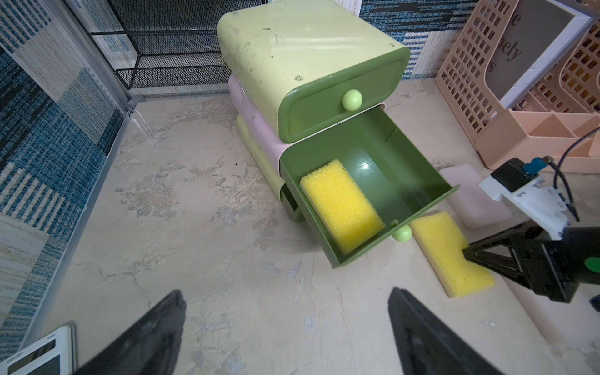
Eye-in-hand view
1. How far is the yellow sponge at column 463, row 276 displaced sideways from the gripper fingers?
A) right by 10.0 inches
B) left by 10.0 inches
A) right by 10.0 inches
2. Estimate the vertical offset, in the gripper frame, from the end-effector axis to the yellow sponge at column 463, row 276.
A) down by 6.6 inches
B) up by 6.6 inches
A) down by 6.6 inches
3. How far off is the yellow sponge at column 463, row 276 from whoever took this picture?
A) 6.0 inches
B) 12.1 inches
B) 12.1 inches
